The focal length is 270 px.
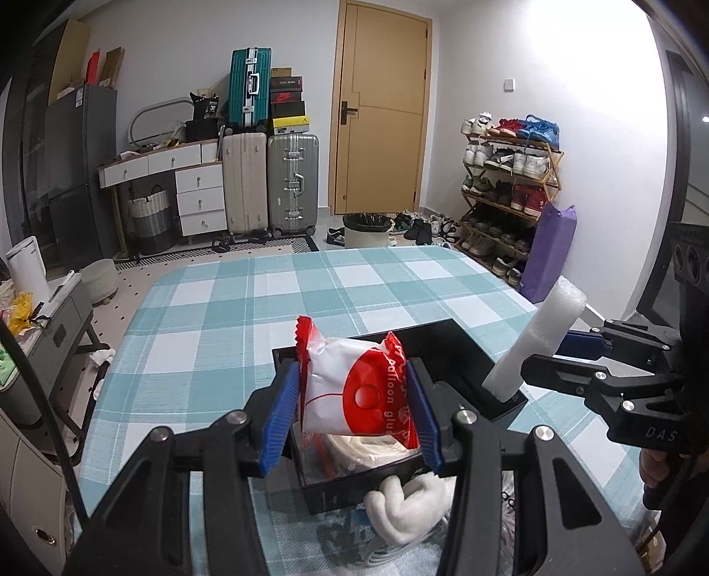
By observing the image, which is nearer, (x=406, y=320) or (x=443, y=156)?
(x=406, y=320)

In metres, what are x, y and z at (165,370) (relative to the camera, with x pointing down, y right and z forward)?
(0.090, -0.222, 0.260)

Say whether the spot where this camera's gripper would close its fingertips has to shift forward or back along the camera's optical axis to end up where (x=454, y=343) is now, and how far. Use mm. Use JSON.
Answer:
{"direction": "forward", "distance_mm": 128}

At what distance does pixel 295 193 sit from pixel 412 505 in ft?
6.130

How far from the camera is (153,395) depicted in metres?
0.227

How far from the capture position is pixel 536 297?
126.4 cm

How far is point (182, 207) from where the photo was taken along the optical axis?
153.5cm

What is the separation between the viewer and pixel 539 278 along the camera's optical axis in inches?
47.70

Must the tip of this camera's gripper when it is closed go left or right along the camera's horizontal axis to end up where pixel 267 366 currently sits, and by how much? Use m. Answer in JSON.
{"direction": "left", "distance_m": 0.096}

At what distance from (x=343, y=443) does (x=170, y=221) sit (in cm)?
211.0

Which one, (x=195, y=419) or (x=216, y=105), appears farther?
(x=216, y=105)

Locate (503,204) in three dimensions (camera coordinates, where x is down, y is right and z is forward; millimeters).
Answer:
(-553, 919, 1407)

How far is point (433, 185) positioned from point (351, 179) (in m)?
0.775

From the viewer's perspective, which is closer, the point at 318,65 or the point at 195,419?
the point at 195,419

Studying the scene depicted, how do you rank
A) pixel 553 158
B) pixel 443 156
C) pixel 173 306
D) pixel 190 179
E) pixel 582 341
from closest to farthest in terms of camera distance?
pixel 582 341
pixel 173 306
pixel 553 158
pixel 190 179
pixel 443 156

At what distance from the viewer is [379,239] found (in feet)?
4.263

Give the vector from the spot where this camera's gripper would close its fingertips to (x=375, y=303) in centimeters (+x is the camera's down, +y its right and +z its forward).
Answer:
(-2.2, 3.5, 28.8)

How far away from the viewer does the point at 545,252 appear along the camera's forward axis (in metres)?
1.147

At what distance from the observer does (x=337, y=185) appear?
2231 mm

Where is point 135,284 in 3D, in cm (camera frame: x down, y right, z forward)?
(-6.6, -130.8, 126.2)

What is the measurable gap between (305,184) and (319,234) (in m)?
0.395

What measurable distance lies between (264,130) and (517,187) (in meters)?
1.617

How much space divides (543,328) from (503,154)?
1.637 metres

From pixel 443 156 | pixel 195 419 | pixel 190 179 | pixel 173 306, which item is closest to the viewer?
pixel 195 419

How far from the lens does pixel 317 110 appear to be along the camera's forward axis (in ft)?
5.962

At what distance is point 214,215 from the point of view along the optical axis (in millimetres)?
1641

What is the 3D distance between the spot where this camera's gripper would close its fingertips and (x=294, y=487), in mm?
136
